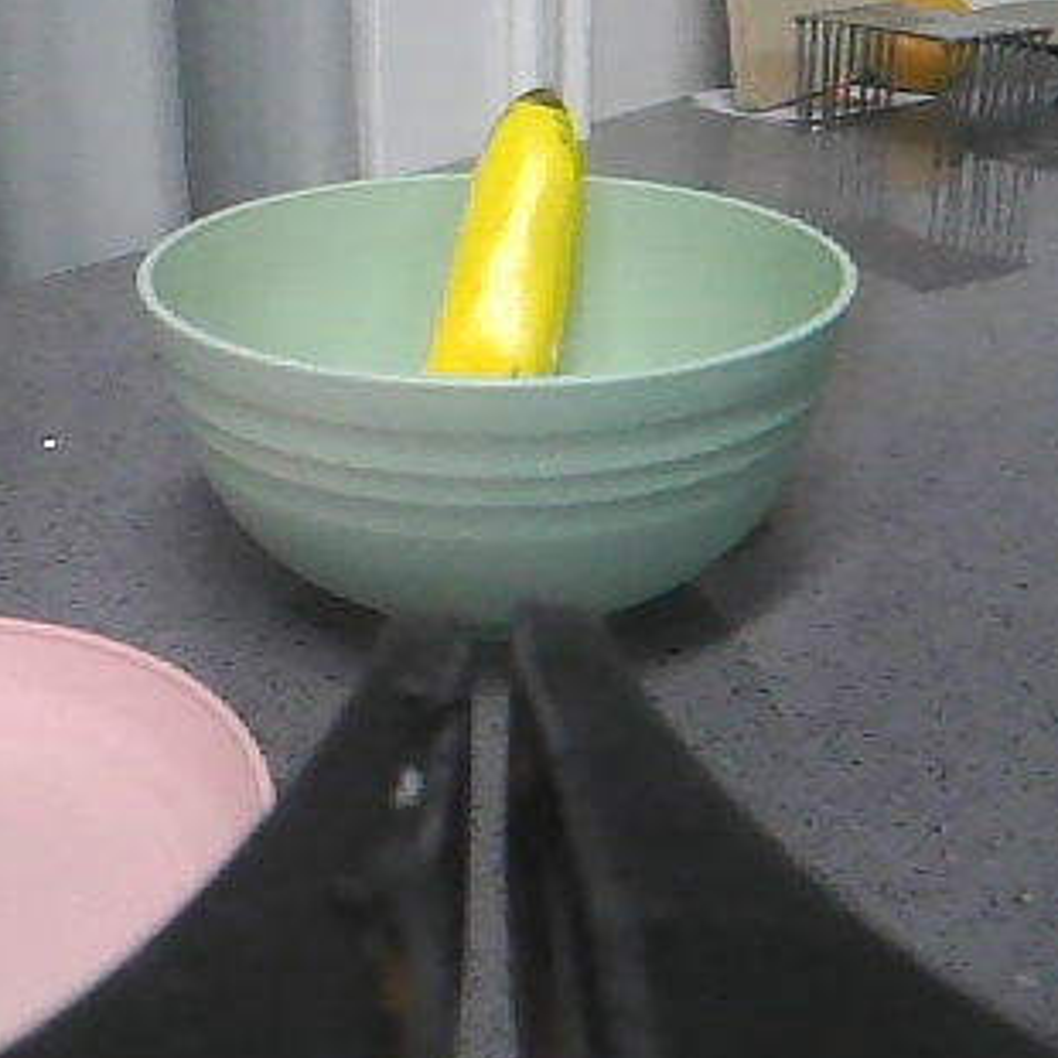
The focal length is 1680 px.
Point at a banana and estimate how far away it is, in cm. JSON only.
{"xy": [506, 295], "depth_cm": 51.8}
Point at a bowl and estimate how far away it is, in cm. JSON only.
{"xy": [462, 499], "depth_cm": 38.8}
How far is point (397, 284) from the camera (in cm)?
56.0
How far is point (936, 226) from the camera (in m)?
0.864
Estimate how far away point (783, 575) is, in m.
0.504
